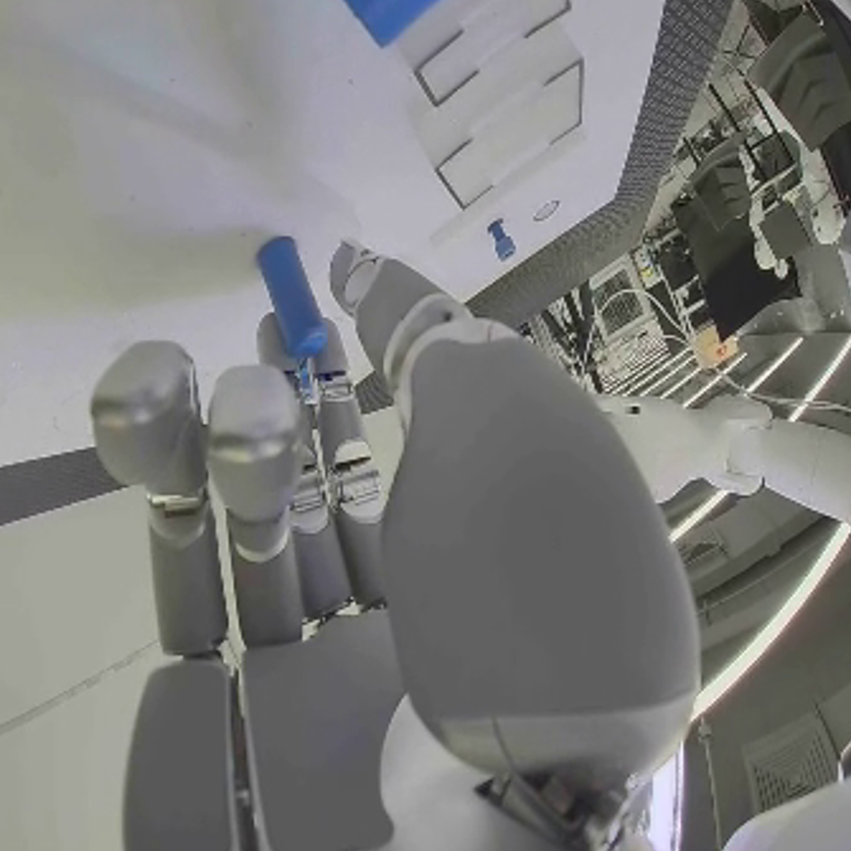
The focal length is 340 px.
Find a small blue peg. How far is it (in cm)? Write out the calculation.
Position in the image: (288, 280)
Endpoints: (273, 241), (312, 356)
Size in pixels = √((312 - 273)² + (356 - 241)²) = 121 px
True size ≈ 4.5 cm
Distance from the camera = focal length · true size / size in pixels = 340 · 4.5 / 121 = 12.6 cm
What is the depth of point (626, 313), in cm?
253.5
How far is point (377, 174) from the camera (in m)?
0.132
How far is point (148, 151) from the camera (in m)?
0.069
